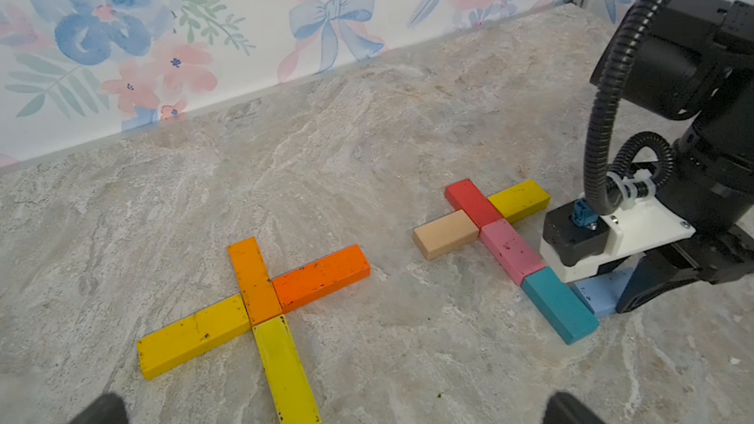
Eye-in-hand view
> How should I move, left or right, to get my gripper in line with the pink block at (509,252)? Use a full sentence.
Horizontally, the pink block at (509,252) is offset from the gripper to the right.
> Suppose you drive the end effector forward by 130 mm. Would you still come up short of the pink block at (509,252)? True or false?
true
